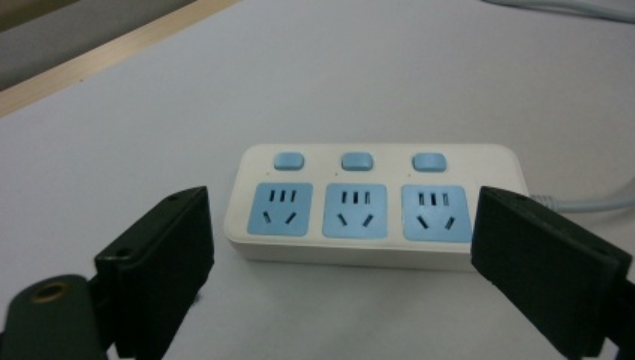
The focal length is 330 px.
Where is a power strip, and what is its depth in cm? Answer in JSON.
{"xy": [342, 204], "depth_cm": 18.4}
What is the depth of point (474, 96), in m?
0.261
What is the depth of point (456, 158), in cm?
19.4
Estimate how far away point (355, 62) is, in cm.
30.3
